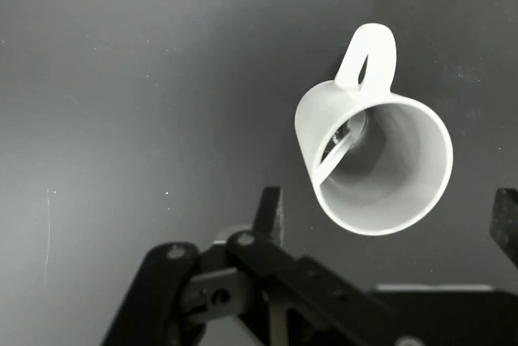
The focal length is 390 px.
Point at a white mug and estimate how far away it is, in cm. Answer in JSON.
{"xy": [375, 141], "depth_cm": 35.3}
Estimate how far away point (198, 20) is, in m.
0.301
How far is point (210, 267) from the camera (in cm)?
11.2
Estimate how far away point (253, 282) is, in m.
0.105
